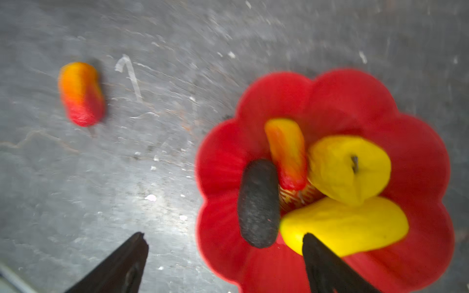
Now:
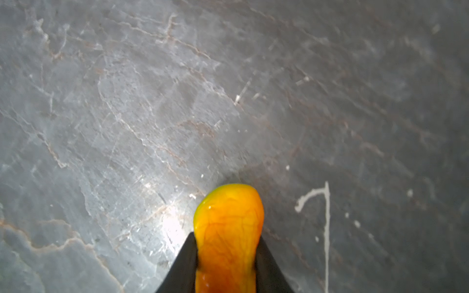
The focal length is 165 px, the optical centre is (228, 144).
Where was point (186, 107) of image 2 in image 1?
[61, 50]
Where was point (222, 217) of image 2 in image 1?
[69, 67]
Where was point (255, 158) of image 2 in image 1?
[95, 57]
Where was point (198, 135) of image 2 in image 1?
[70, 59]
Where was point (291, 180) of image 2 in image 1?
[111, 58]
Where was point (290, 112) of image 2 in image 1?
[102, 32]
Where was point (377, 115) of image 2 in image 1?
[133, 18]
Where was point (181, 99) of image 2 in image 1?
[59, 48]
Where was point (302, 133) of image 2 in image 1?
[109, 38]
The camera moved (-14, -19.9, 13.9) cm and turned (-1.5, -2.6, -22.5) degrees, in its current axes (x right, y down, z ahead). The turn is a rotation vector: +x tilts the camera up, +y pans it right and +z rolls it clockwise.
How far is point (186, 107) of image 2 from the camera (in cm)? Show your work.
In image 1: (61, 50)
Lens distortion: small, but non-square pixels can throw off triangulation
Depth by eye ≈ 11.3 cm
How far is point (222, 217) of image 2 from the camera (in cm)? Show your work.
In image 1: (69, 67)
Lens distortion: small
Without the rotation = (69, 67) rotated by (1.5, 2.6, 22.5) degrees = (121, 12)
Shift in y = 12 - 217 = -205 px
Pixels from centre = 12 - 144 = -132 px
Depth = (focal length · move down - pixels from centre · move ahead) / shift = (165 · (-19.9) - (-132) · 13.9) / (-205) = (-3283.5 - (-1834.8)) / (-205) = -1448.7 / (-205) = 7.1 cm
